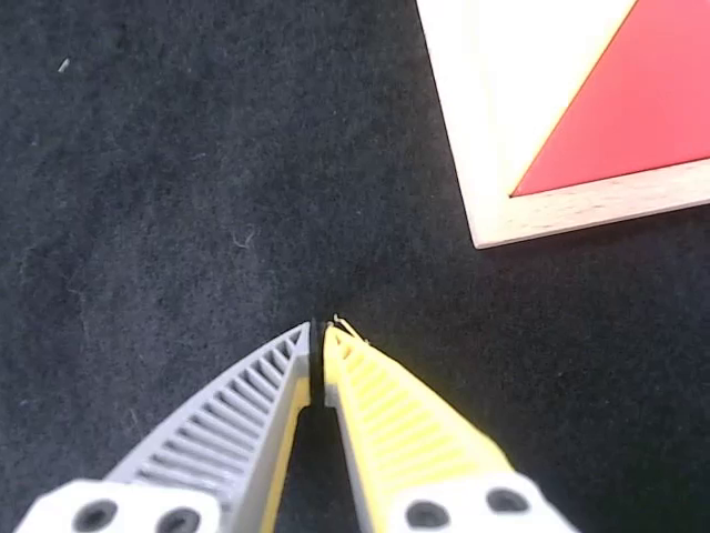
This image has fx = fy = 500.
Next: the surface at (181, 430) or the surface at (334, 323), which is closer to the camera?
Comparing the surface at (181, 430) with the surface at (334, 323), the nearer to the camera is the surface at (181, 430).
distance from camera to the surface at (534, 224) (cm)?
From the viewpoint of this photo, the surface at (534, 224) is 13.0cm away.
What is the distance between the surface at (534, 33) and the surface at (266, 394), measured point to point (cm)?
The surface at (266, 394) lies at a distance from the surface at (534, 33) of about 11.5cm.
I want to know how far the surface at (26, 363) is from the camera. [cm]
The depth at the surface at (26, 363) is 13.9cm.
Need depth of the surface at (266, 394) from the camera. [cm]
Relative to the camera, the surface at (266, 394) sits at a depth of 10.3cm.
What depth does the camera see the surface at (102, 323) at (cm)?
The distance from the camera to the surface at (102, 323) is 13.8cm.
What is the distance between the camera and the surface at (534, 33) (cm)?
Seen from the camera, the surface at (534, 33) lies at a depth of 13.5cm.
